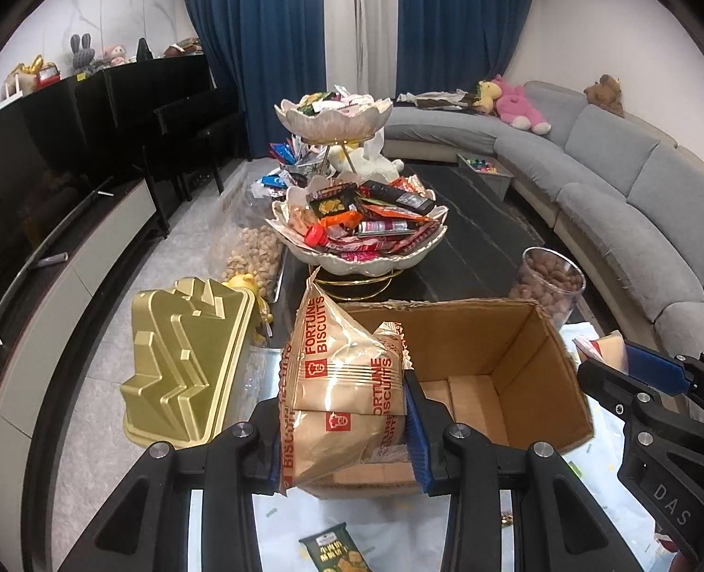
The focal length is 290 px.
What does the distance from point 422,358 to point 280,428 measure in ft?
0.801

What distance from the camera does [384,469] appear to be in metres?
0.261

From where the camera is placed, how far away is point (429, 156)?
5.347ft

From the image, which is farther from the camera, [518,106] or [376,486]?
[518,106]

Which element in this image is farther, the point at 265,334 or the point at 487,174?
the point at 487,174

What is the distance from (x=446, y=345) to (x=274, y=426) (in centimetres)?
23.9

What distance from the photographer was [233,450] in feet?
0.201

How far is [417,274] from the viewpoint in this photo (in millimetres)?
499

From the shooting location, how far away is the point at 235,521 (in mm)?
40

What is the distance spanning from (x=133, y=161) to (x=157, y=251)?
53.6 centimetres

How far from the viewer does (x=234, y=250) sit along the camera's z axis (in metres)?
0.413

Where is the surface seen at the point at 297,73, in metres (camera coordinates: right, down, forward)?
(-0.413, -1.661, 1.769)

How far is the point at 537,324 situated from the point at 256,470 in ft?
0.904

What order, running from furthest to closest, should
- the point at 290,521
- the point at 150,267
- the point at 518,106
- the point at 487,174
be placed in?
the point at 518,106 > the point at 487,174 > the point at 150,267 > the point at 290,521

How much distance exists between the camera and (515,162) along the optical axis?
1297mm

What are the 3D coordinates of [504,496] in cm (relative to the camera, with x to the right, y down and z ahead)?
(15.8, 21.2, 20.4)

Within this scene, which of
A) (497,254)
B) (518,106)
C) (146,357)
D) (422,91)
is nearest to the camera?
(146,357)

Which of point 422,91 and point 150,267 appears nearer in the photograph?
point 150,267

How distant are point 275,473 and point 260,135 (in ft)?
8.320

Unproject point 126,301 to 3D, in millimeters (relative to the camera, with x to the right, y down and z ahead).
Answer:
(-1058, 53, 1046)

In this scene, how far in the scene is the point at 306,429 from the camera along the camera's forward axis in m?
0.077

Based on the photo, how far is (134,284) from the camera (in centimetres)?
112.5

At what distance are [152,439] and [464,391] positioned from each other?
34.9cm
